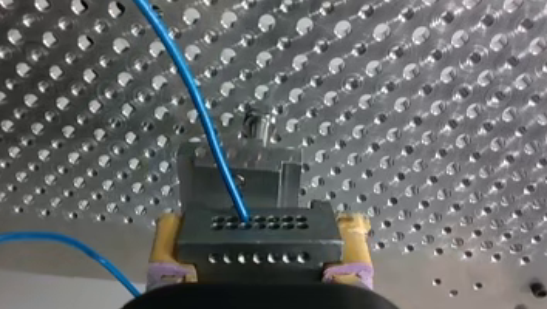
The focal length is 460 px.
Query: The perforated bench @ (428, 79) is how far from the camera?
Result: Roughly 260 millimeters
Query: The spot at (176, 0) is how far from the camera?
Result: Roughly 243 millimeters
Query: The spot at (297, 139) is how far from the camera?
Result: Roughly 287 millimeters
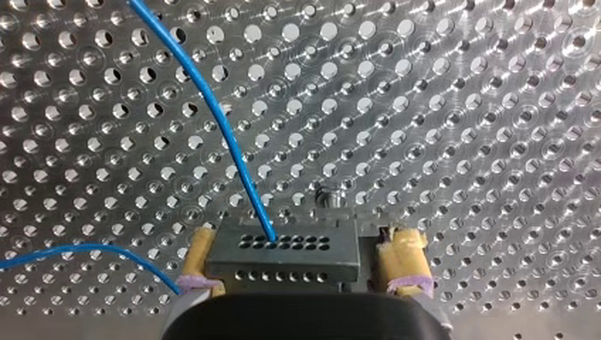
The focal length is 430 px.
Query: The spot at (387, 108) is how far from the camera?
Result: Roughly 243 millimeters
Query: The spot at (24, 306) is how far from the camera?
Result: Roughly 317 millimeters
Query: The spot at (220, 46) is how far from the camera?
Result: Roughly 230 millimeters
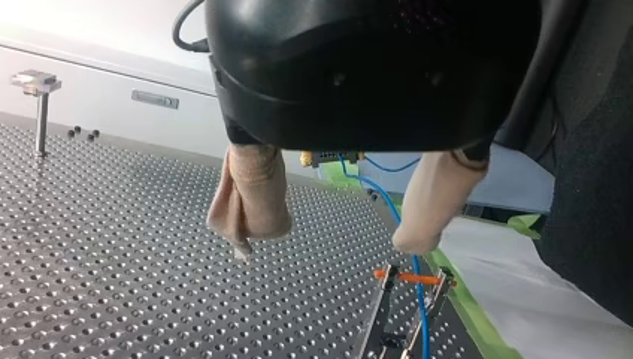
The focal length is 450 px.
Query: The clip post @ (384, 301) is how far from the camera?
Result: Roughly 211 millimeters
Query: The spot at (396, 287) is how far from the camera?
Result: Roughly 545 millimeters
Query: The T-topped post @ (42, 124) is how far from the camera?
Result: Roughly 621 millimeters
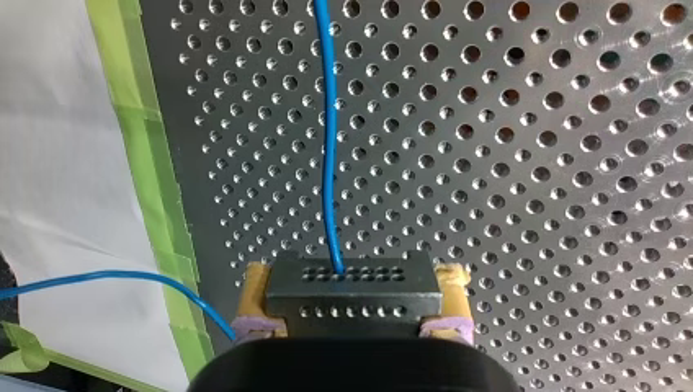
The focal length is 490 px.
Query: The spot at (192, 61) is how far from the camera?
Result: Roughly 298 millimeters
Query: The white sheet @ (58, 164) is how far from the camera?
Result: Roughly 412 millimeters
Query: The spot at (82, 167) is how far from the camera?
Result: Roughly 400 millimeters
